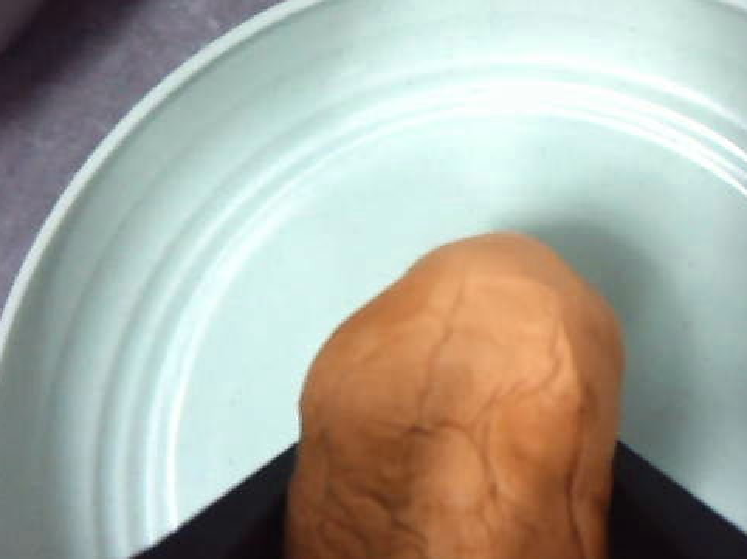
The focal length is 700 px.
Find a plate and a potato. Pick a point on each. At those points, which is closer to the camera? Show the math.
Plate: pixel (716, 160), depth ≈ 13.6 cm
Potato: pixel (451, 485), depth ≈ 8.5 cm
Comparison: 8.5 < 13.6
Closer to the camera: potato
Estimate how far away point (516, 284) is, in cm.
9.9
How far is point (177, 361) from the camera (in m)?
0.158
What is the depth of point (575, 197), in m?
0.144
